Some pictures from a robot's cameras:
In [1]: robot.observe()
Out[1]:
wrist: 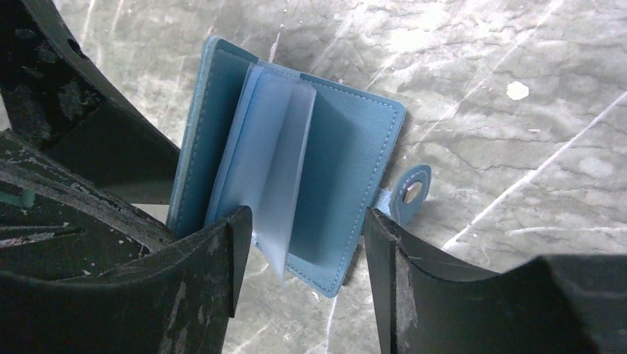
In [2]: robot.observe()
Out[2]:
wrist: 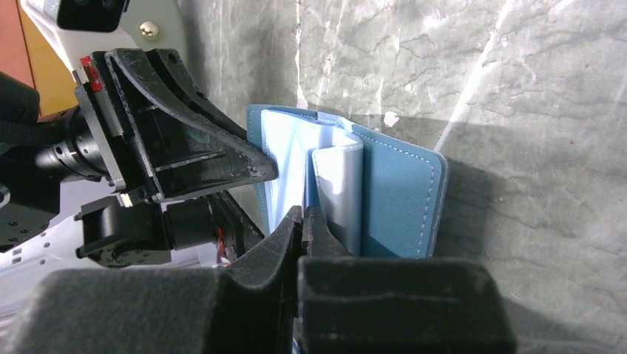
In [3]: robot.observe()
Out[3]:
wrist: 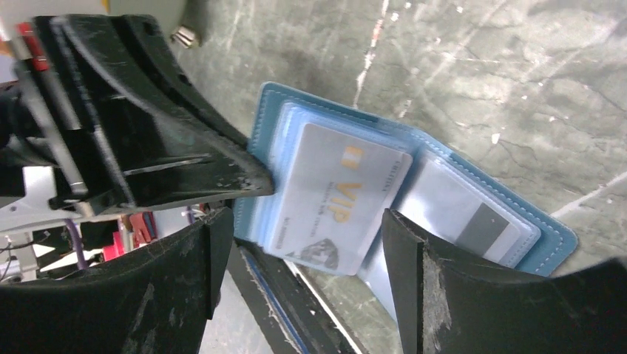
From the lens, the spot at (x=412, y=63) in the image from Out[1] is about 14.2 centimetres away.
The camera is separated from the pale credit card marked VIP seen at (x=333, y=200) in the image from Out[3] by 16.7 centimetres.
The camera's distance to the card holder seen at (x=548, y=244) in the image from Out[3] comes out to 12.1 centimetres.
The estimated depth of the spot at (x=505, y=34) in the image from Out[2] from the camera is 8.9 centimetres.
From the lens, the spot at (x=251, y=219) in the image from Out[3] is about 18.8 centimetres away.
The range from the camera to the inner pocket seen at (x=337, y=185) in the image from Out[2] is 13.9 centimetres.
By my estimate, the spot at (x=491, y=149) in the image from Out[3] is 13.6 centimetres from the camera.
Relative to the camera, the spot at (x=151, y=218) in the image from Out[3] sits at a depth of 77.2 centimetres.
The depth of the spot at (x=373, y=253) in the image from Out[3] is 18.6 centimetres.
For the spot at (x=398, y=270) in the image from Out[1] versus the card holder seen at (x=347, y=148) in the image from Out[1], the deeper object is the card holder seen at (x=347, y=148) in the image from Out[1].
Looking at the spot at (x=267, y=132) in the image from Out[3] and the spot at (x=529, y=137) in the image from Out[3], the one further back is the spot at (x=267, y=132) in the image from Out[3].
